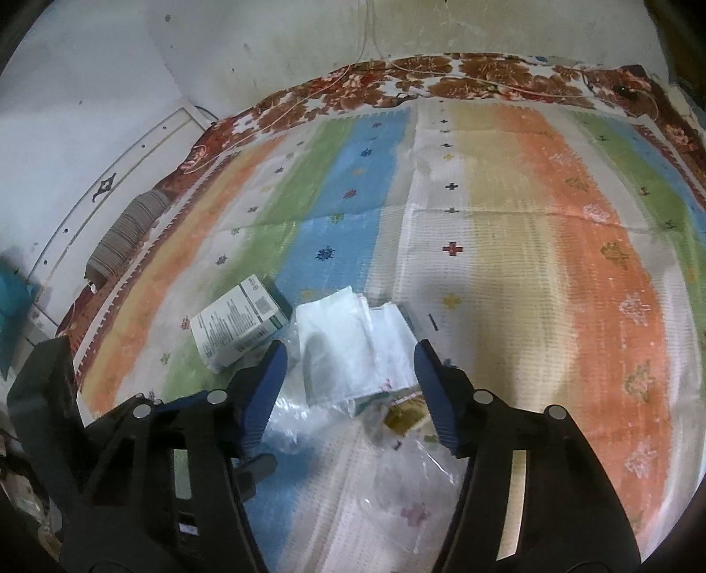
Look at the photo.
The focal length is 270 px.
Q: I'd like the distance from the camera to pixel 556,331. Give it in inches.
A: Approx. 6.7 in
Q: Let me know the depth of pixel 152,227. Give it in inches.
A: Approx. 25.5 in
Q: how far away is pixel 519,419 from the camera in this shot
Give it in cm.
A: Approx. 6.2 cm
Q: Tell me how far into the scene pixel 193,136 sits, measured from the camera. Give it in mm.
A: Approx. 1006 mm
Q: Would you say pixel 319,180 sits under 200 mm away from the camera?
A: No
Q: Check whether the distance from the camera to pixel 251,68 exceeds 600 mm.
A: Yes
